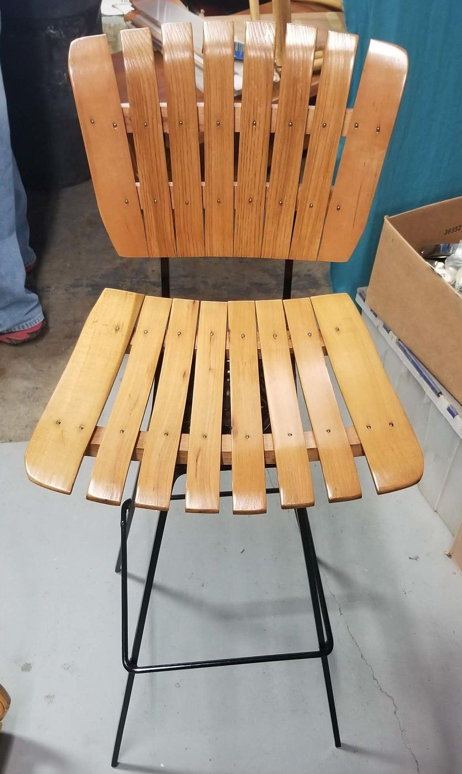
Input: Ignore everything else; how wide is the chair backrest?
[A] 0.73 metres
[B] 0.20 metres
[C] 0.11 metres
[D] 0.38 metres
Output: D
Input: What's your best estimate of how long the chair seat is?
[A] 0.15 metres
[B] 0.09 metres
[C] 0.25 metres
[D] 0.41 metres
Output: D
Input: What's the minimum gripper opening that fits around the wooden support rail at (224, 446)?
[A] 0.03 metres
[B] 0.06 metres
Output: A
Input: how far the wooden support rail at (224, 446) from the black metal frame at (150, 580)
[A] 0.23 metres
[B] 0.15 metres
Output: A
